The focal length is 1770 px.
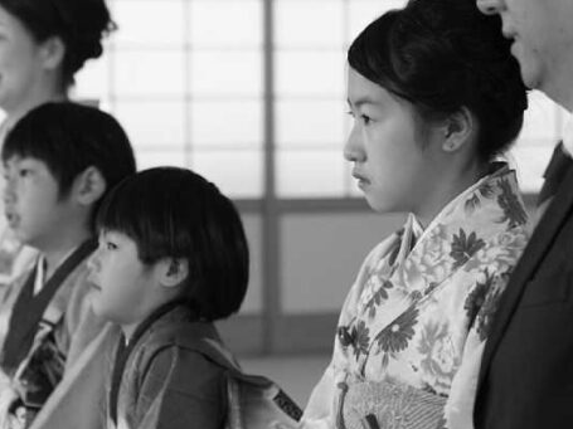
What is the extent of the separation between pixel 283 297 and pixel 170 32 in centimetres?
123

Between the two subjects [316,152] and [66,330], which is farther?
[316,152]

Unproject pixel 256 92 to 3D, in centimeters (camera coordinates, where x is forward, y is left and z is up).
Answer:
(762, 13, 52)

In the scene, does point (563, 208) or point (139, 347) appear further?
point (139, 347)

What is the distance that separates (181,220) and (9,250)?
1.17 metres

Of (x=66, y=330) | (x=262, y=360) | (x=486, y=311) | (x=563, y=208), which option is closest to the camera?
(x=563, y=208)

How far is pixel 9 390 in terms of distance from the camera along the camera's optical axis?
340cm

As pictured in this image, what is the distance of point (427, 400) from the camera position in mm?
2003

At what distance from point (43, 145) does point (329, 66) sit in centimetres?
457

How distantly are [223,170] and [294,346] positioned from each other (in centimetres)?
81

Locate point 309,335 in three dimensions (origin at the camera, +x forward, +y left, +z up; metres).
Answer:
(7.57, -0.10, -0.52)

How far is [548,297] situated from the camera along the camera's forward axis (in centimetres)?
156

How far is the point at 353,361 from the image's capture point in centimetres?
213

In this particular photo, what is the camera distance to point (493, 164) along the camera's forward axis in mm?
2131

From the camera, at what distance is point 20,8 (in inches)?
149

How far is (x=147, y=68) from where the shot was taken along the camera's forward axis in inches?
296

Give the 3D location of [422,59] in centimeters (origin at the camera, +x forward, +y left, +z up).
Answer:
(206, -16, 18)

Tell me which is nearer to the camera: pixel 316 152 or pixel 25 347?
pixel 25 347

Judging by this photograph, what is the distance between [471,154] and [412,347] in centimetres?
25

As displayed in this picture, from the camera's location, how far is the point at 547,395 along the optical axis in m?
1.55

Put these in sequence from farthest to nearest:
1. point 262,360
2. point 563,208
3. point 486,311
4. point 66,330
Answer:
point 262,360 > point 66,330 > point 486,311 > point 563,208

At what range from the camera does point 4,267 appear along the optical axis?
151 inches

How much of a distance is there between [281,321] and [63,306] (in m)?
4.27
